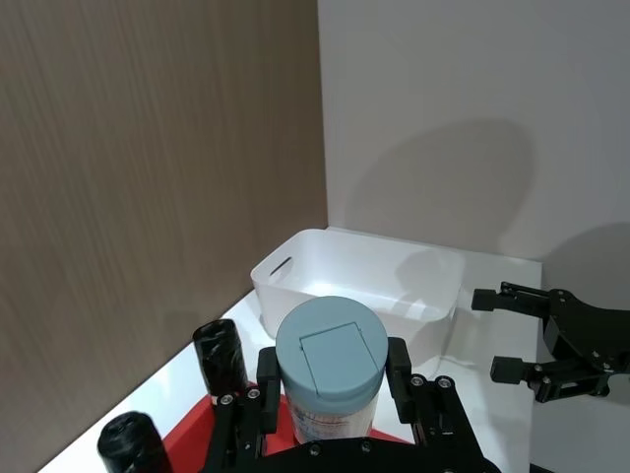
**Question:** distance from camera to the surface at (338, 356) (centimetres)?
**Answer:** Roughly 17.5 cm from the viewpoint.

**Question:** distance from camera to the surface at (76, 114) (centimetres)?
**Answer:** Roughly 42.2 cm from the viewpoint.

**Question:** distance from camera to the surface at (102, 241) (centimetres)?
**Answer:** Roughly 47.3 cm from the viewpoint.

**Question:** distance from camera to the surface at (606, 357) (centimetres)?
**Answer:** Roughly 25.5 cm from the viewpoint.

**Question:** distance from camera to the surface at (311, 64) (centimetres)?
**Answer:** Roughly 80.5 cm from the viewpoint.

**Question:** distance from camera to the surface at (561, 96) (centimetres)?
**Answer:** Roughly 65.7 cm from the viewpoint.

